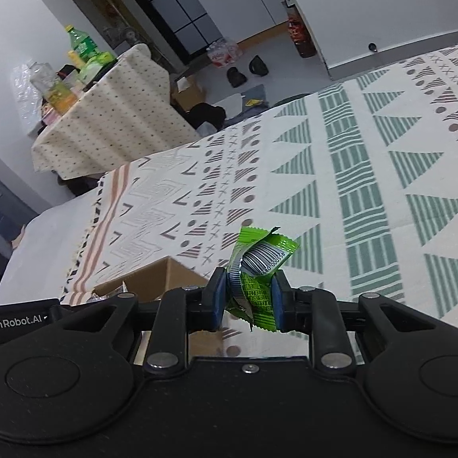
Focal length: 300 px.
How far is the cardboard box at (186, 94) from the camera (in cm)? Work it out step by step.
Actual span ≈ 19.3 cm
Endpoints: (176, 101), (199, 86)
Apparent span = √((199 − 176)² + (101 − 86)²) = 27 px
Distance from the camera = focal length × actual span / apparent span = 300 × 19.3 / 27 = 214.4 cm
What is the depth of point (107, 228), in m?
0.671
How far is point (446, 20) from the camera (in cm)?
103.9
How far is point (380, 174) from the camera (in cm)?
35.7
